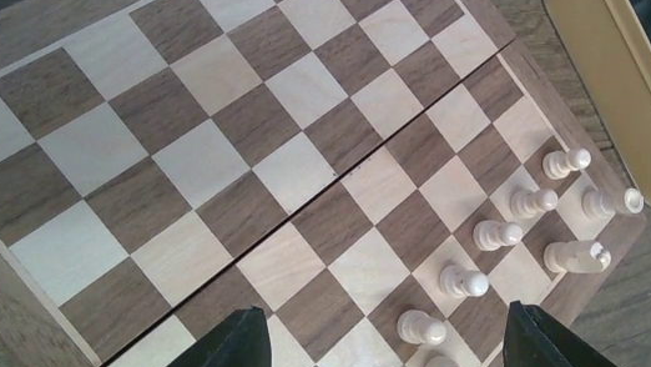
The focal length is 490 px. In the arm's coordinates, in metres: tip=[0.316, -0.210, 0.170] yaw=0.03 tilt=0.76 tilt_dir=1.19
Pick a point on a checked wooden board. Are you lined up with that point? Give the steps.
Checked wooden board: at (284, 131)
Going straight down, the gripper lands at: (282, 305)
Gap right in the image ≈ -0.003 m
Gap up in the image ≈ 0.079 m
Image right, in the arm's axes = (cos(yaw), sin(yaw)) = (cos(0.03), sin(0.03)) = (1.000, 0.030)
Image up, in the arm's axes = (-sin(yaw), cos(yaw)) = (-0.030, 1.000)
Move = gap right × image right + gap up × image up = -0.003 × (1.000, 0.030) + 0.079 × (-0.030, 1.000) = (-0.005, 0.079) m
New position = tip + move = (0.316, -0.210) + (-0.005, 0.079) = (0.311, -0.131) m
Distance to move = √((-0.005)² + 0.079²) = 0.079 m
Lined up (within 0.02 m)? 0.079 ≥ 0.02, so no
